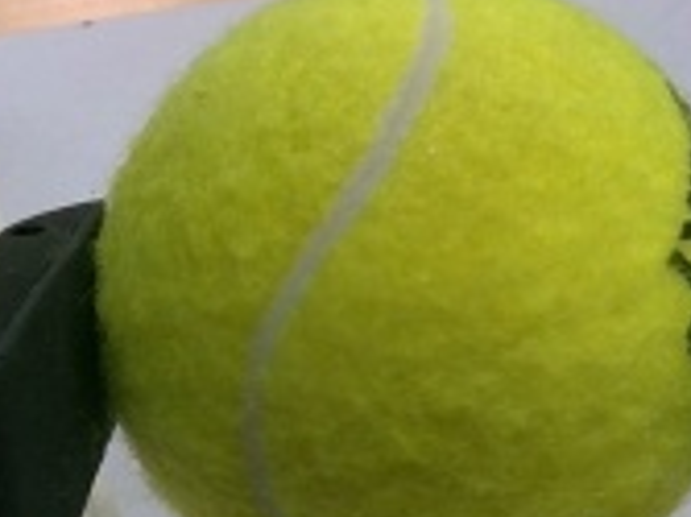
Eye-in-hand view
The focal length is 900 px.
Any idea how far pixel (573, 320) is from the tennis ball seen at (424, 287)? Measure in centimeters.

1.3 centimeters

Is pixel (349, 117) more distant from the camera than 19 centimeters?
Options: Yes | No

No

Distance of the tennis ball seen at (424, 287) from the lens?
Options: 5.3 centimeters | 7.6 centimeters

7.6 centimeters

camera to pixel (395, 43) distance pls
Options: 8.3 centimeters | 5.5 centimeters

8.3 centimeters

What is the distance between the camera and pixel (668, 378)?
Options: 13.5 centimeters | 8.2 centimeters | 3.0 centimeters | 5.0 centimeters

8.2 centimeters

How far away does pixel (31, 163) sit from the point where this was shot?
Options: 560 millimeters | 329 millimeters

329 millimeters

